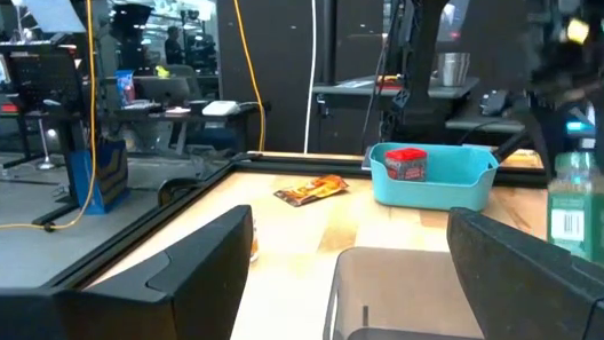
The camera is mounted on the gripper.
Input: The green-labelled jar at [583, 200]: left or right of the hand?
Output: Right, judging by the image.
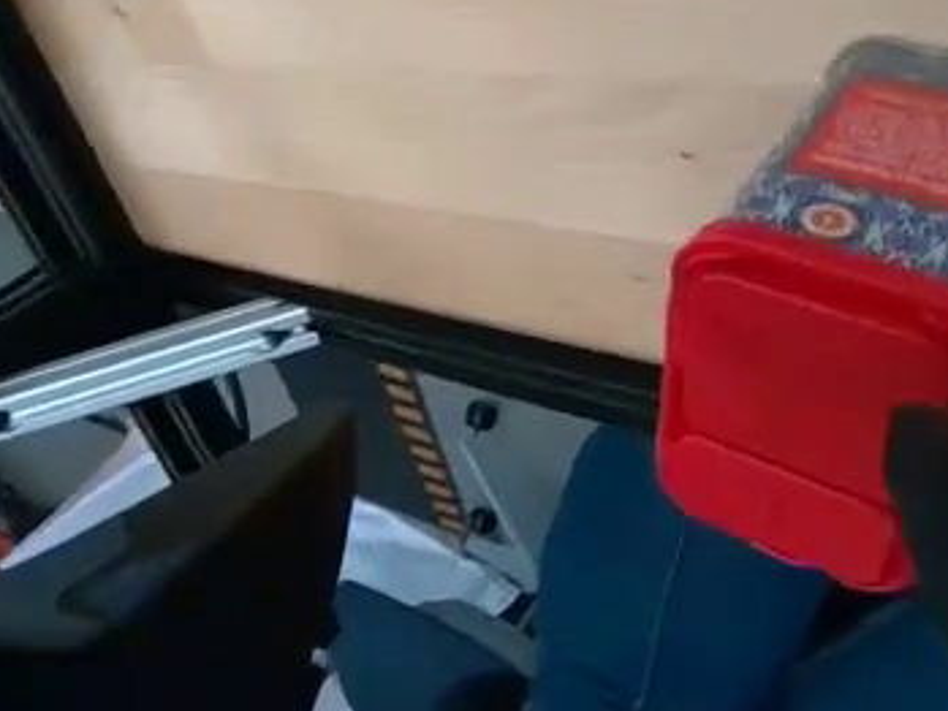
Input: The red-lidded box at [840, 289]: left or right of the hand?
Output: Right, judging by the image.
